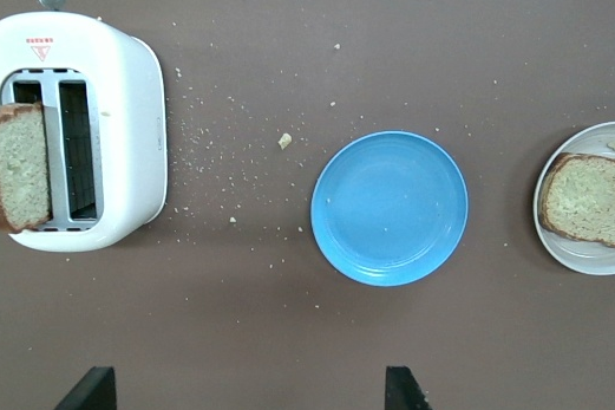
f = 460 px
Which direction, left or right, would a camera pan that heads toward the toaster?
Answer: Left
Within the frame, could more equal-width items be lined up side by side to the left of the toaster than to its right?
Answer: No
